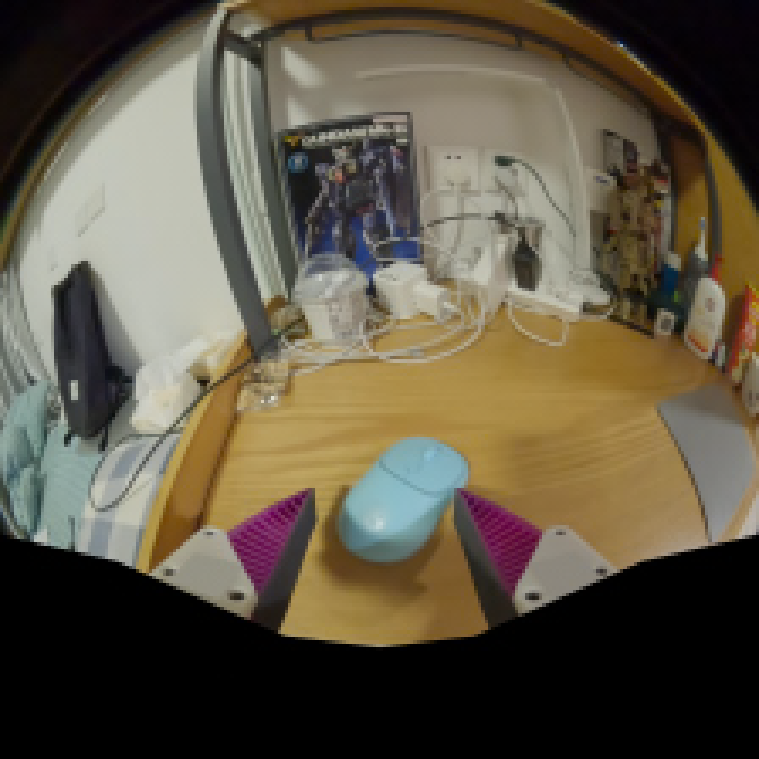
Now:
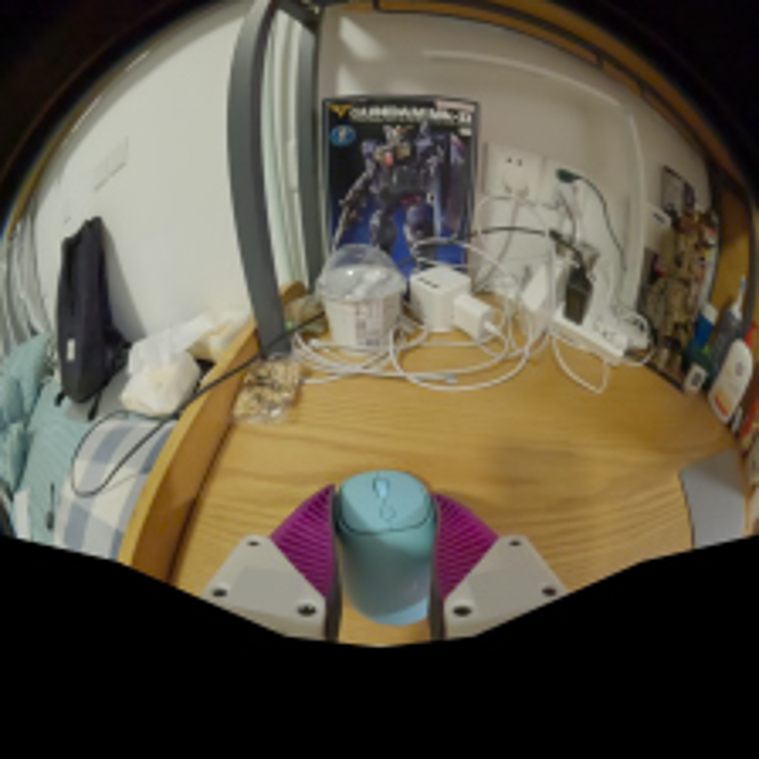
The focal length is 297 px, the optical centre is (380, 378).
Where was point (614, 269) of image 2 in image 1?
[564, 236]
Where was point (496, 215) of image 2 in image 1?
[441, 208]
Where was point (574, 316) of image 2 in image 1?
[526, 285]
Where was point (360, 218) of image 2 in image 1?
[323, 231]
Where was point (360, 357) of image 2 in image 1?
[339, 348]
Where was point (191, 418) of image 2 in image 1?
[200, 415]
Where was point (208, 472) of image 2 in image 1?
[220, 458]
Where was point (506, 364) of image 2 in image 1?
[465, 334]
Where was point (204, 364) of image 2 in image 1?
[204, 381]
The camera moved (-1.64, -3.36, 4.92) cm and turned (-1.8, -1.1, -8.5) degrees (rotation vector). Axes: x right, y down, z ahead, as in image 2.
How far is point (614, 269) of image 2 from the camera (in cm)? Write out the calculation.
In image 1: (564, 236)
Lens distortion: too large to triangulate
Estimated depth ≈ 38.1 cm
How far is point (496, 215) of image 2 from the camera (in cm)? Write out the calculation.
In image 1: (441, 208)
Lens distortion: too large to triangulate
Estimated depth ≈ 38.0 cm
